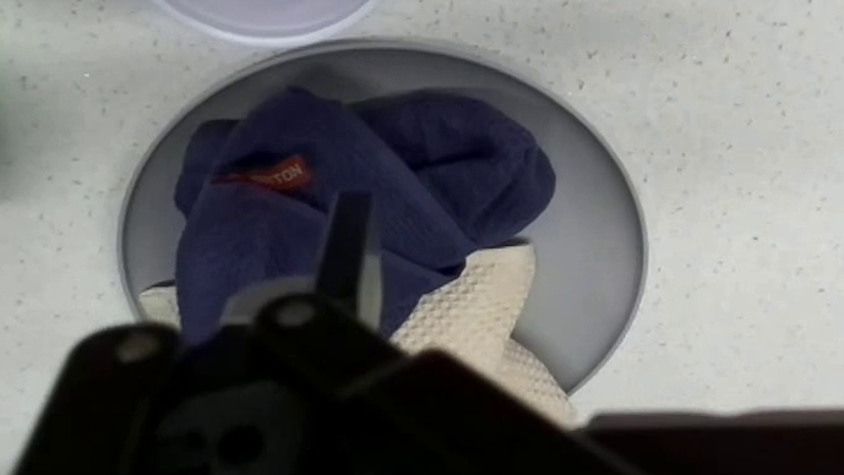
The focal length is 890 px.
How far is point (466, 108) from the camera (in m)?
0.39
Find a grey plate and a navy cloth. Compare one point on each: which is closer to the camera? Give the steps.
Grey plate: at (587, 231), depth ~ 45.2 cm
Navy cloth: at (429, 149), depth ~ 39.3 cm
Comparison: 39.3 < 45.2
Answer: navy cloth
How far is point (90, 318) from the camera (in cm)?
48.4
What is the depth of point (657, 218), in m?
0.46
